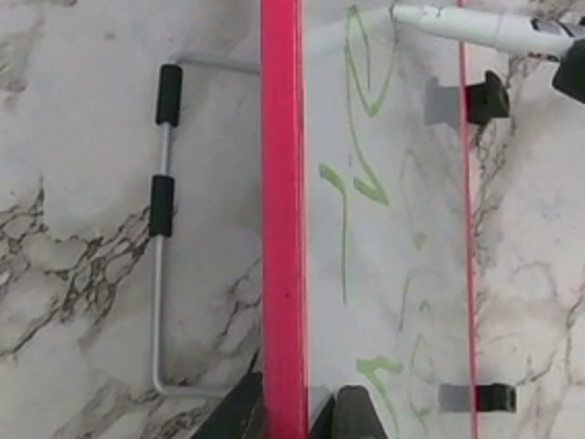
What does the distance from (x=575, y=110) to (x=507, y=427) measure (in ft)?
0.601

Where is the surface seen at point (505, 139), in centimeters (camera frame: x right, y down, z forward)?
(11.5, -4.2, 43.7)

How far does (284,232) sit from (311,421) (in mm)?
29

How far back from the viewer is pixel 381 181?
0.194 metres

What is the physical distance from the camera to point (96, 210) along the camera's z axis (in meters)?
0.354

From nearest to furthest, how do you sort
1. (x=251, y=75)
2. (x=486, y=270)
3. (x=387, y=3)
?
(x=387, y=3) < (x=251, y=75) < (x=486, y=270)

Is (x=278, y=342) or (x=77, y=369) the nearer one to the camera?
(x=278, y=342)

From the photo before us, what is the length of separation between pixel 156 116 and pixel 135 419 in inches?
5.26

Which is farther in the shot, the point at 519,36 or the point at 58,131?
the point at 58,131

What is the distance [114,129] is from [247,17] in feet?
0.283

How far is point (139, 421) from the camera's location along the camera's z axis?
1.122 feet

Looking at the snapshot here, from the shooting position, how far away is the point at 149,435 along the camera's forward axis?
1.123 ft

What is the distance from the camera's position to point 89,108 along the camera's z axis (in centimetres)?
36.3

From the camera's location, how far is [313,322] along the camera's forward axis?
12.9cm

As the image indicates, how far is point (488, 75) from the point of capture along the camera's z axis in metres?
0.401

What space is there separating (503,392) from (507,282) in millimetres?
63

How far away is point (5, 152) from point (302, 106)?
247mm

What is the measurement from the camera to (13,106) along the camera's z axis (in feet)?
1.155

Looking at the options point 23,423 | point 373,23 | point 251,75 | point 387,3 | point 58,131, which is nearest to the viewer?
point 373,23

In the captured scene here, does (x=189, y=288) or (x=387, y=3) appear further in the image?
(x=189, y=288)

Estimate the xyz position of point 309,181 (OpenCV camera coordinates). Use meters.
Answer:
(0.003, -0.006, 0.133)

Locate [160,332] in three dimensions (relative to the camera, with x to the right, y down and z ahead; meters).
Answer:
(-0.057, 0.049, 0.352)

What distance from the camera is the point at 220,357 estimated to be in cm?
35.9
